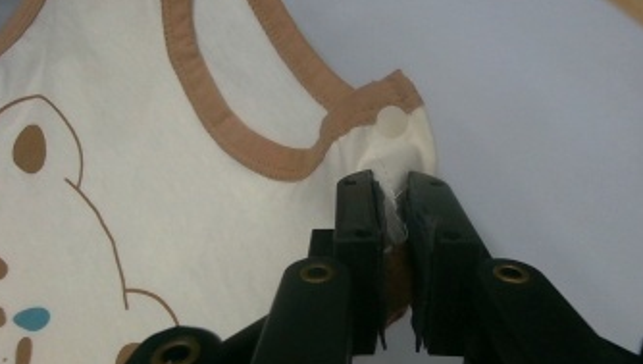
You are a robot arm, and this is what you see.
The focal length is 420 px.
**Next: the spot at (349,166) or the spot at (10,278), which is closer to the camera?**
spot at (349,166)

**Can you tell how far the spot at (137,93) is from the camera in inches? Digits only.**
7.4

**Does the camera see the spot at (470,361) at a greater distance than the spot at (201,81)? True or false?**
False

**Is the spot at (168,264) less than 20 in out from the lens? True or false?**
True

